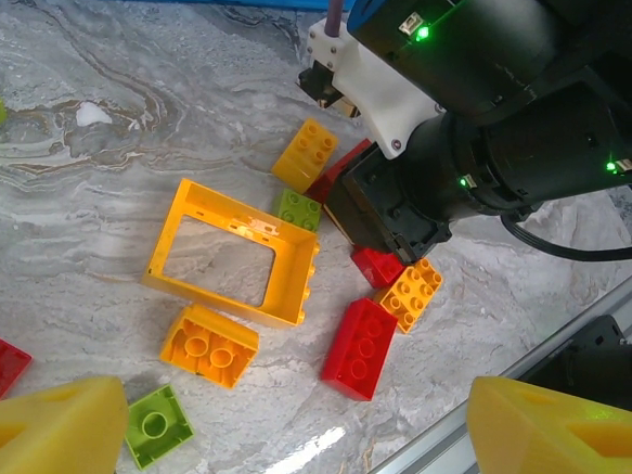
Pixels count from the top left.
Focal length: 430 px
Question: If you walked around to the far side and faced the camera, would the red brick near (358,348) be on your left or right relative to the small lime brick near (155,423)?
Answer: left

Question: In a frame centered on the red brick near (358,348) with image x pointing right, is the x coordinate of the upturned orange brick near (209,348) negative or positive?
Answer: negative

